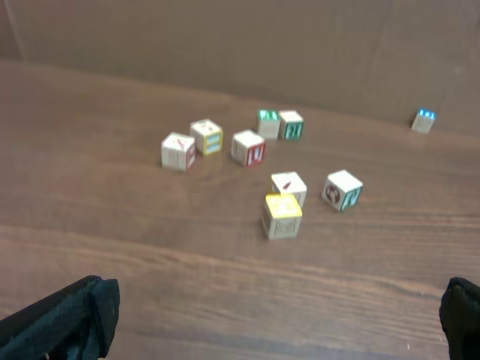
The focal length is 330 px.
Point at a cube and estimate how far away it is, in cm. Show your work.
Pixel: (343, 186)
Edges: (331, 204), (352, 176)
Size in the image = √((352 - 331)² + (204 - 176)²) = 35 px
Real size ≈ 3.9 cm
Distance = focal length · real size / size in the image = 330 · 3.9 / 35 = 36.8 cm
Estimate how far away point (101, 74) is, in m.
0.61
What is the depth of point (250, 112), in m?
0.54
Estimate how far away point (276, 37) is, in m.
0.54
